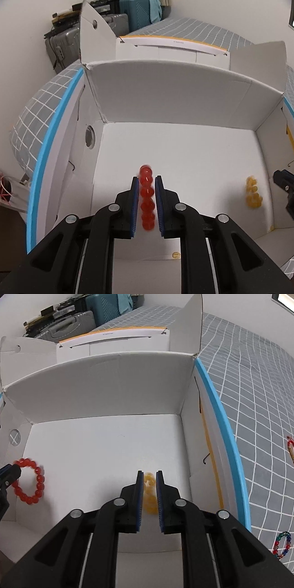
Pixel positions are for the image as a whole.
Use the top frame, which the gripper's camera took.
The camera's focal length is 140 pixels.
Question: Is the white open cardboard box @ x=181, y=101 or is the small yellow bead @ x=175, y=255 the farther one from the camera?
Answer: the white open cardboard box

Question: Do you think the surface at x=120, y=112 or the surface at x=66, y=118 is closer to the camera?
Answer: the surface at x=66, y=118

Question: Which has the lower depth value, the surface at x=216, y=139 or the surface at x=222, y=175?
Answer: the surface at x=222, y=175

Question: Estimate depth: the surface at x=104, y=166.
Answer: 8.2 inches

Question: Given the surface at x=89, y=84 and the surface at x=128, y=111, return the one closer to the camera.
Answer: the surface at x=89, y=84

Question: distance from the surface at x=66, y=118 to the white open cardboard box @ x=181, y=101?
Answer: 6.3 inches

